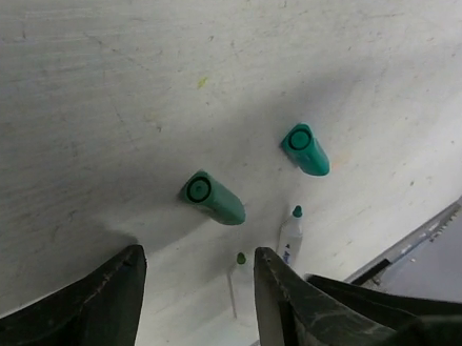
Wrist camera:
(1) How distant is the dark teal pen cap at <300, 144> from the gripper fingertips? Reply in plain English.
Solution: Distance from the fingertips to the dark teal pen cap at <300, 144>: 0.059m.
